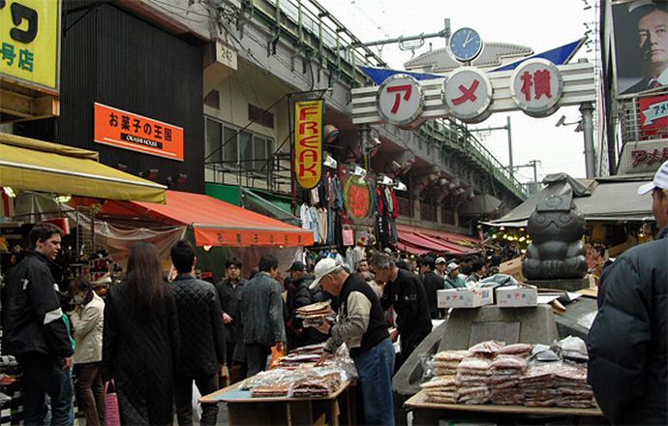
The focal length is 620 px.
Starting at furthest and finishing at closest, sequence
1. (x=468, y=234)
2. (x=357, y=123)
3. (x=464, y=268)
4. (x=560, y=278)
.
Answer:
(x=468, y=234), (x=357, y=123), (x=464, y=268), (x=560, y=278)

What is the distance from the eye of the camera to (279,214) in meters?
15.0

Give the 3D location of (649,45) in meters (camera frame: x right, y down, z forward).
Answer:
(9.09, -4.82, 17.95)

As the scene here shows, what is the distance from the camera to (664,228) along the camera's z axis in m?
3.04

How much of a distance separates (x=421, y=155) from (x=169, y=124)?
719 inches

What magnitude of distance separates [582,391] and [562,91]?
52.2ft

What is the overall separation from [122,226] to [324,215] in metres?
8.08

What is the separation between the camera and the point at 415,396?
493cm

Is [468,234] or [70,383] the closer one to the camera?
[70,383]

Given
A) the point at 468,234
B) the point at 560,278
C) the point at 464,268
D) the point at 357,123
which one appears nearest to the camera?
the point at 560,278

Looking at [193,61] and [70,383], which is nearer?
[70,383]

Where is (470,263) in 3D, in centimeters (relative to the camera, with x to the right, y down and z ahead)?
(340, 126, 1543)

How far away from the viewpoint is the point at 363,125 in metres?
21.9

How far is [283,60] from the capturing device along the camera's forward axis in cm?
1750

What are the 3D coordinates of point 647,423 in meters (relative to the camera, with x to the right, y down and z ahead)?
(1.46, 0.98, 2.89)

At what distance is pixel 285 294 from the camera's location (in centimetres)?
1049

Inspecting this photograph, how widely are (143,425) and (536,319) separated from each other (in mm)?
3497

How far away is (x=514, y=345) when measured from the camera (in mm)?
5012

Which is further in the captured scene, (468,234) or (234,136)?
(468,234)

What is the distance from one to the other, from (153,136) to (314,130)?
14.6 feet

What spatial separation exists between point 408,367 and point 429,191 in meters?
30.5

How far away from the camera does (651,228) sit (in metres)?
11.6

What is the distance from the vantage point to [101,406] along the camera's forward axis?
7641 millimetres
